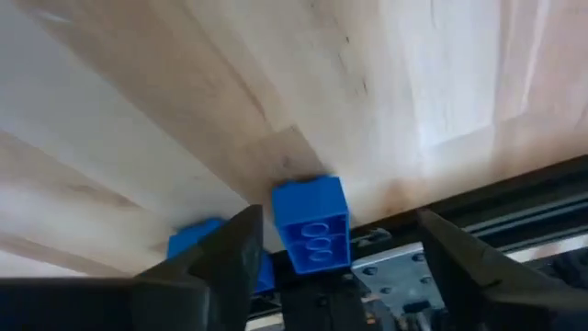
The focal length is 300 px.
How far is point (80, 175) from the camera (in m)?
0.118
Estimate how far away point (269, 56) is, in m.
0.090
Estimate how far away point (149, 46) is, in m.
0.083
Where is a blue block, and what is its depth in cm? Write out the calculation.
Pixel: (310, 211)
Edge pixels: (278, 231), (348, 219)
Apparent size = √((348 - 278)² + (231 - 219)²) = 71 px
True size ≈ 3.1 cm
Depth = focal length × true size / apparent size = 300 × 3.1 / 71 = 13.1 cm
